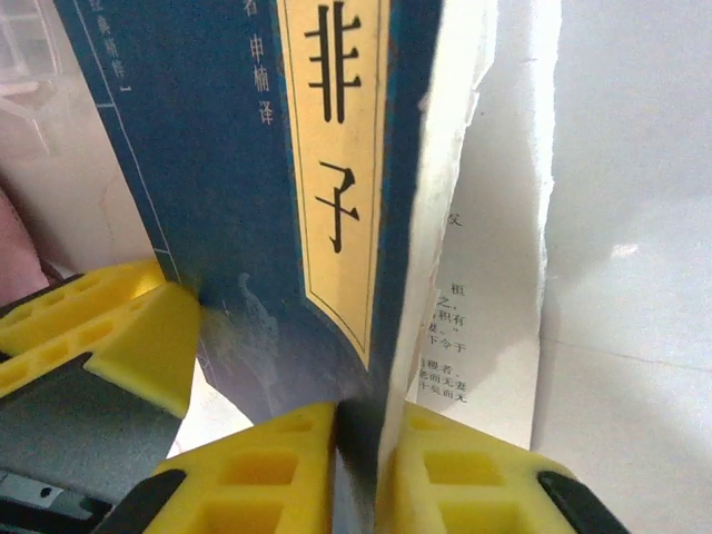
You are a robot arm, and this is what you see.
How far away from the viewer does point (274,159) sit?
79mm.

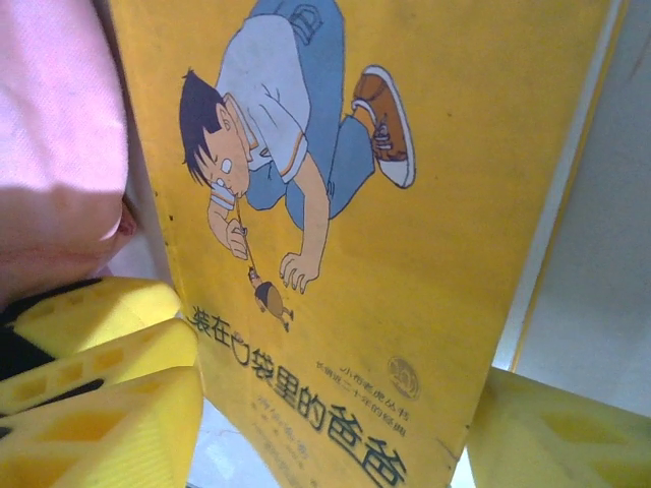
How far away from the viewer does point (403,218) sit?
79mm.

